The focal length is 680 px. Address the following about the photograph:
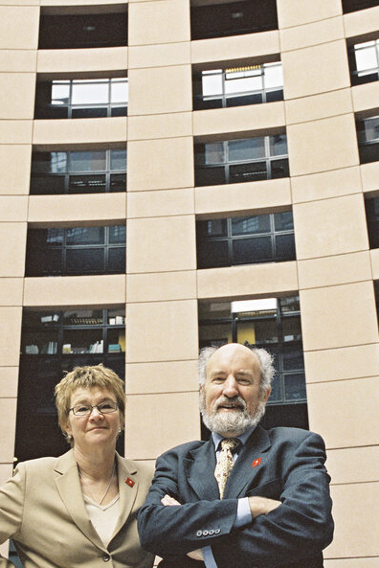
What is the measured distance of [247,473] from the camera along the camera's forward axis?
11.8 feet

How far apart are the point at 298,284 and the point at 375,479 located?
14.9ft

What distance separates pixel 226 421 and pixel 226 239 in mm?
13640

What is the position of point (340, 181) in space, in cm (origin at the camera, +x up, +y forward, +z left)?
(238, 1587, -351)

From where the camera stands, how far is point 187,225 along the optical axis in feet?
53.2

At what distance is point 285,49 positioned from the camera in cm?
1735

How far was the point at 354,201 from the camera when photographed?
15631 mm

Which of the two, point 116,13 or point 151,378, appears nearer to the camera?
point 151,378

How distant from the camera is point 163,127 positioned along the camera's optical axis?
1711 cm

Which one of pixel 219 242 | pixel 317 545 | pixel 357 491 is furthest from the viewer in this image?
pixel 219 242

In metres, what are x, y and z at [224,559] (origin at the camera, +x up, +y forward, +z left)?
(-1.32, 3.25, -0.17)

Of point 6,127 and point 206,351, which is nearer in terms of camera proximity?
point 206,351

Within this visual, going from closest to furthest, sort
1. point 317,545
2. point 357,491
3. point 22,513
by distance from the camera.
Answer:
point 317,545, point 22,513, point 357,491

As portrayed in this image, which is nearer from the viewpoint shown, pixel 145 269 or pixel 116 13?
pixel 145 269

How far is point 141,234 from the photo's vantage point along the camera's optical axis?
1626cm

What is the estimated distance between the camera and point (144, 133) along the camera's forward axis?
56.1 feet

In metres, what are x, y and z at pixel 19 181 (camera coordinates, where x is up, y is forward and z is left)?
(2.51, 16.81, 4.17)

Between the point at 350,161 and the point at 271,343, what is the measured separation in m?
4.68

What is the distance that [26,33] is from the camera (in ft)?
59.1

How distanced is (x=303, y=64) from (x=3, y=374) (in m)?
10.4

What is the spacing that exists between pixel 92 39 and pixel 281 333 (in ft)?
32.2

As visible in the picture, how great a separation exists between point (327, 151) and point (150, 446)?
7.97 meters

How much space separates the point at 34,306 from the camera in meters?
16.0
